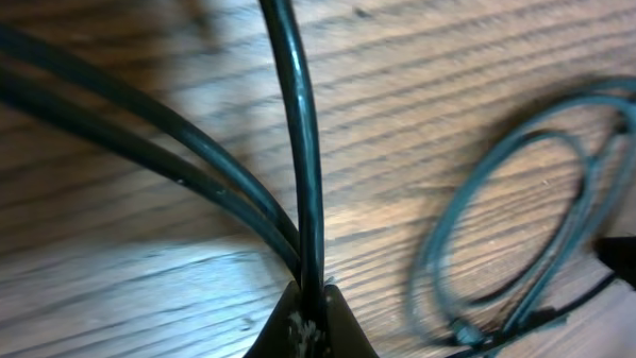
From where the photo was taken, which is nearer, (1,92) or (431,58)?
(1,92)

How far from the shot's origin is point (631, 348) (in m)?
0.364

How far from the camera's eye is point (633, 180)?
204mm

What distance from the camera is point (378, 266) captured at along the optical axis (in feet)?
0.432

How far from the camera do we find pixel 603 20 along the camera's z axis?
133mm

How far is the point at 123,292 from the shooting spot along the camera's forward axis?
91 mm

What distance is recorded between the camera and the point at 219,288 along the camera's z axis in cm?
10.4

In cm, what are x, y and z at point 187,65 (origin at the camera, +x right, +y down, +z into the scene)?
(-2.9, -2.5, 7.6)

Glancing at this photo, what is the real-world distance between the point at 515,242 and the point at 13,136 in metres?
0.194

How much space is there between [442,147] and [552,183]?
8.3cm

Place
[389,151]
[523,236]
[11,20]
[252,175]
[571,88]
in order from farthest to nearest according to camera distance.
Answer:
1. [523,236]
2. [571,88]
3. [389,151]
4. [252,175]
5. [11,20]

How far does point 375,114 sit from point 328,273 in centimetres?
5.7

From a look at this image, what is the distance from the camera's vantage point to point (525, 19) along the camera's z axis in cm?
11.5

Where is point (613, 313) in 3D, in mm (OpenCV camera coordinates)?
(252, 115, 292)

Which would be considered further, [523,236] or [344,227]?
[523,236]

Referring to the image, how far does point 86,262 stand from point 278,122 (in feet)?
0.191

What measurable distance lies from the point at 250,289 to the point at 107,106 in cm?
6.6

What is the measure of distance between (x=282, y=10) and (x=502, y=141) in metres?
0.103

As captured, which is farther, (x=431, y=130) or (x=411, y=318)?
(x=411, y=318)

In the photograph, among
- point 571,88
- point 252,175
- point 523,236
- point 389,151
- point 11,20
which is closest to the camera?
point 11,20

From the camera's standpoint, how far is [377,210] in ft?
0.393

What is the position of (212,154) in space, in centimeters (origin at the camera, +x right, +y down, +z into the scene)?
(-2.5, -0.6, 8.3)

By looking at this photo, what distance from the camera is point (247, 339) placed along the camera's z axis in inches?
4.61
